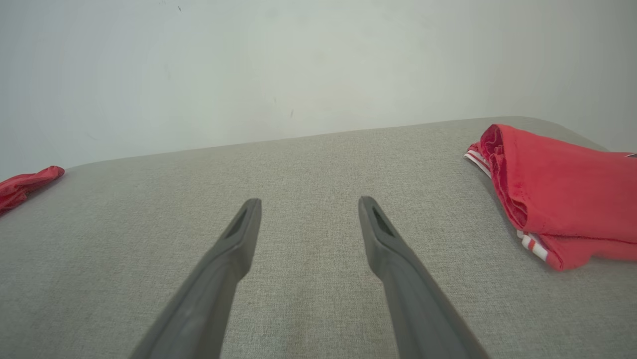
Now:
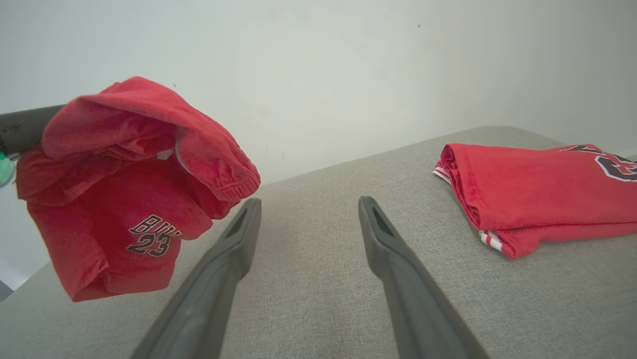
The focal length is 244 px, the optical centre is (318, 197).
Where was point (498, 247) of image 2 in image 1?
[542, 255]
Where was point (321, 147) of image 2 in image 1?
[336, 109]
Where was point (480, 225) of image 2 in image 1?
[525, 225]
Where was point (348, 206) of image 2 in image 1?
[362, 178]
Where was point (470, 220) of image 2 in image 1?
[508, 217]
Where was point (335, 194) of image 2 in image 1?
[348, 162]
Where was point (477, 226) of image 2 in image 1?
[520, 226]
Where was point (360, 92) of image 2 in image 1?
[391, 53]
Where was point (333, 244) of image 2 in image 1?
[341, 218]
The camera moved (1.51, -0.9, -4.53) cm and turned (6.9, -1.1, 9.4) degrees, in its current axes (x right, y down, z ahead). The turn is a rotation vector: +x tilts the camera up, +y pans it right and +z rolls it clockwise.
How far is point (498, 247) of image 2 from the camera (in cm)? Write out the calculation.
Same point in image 1: (542, 255)
Lens distortion: too large to triangulate
Depth: about 20.7 cm
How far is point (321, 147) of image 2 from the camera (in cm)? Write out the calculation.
Same point in image 1: (336, 109)
Lens distortion: small
With the camera's turn undone = (336, 109) rotated by (-6.9, 1.1, -9.4) degrees = (328, 139)
Shift in y = 139 - 147 = -8 px, too small to triangulate
Depth: about 63.4 cm
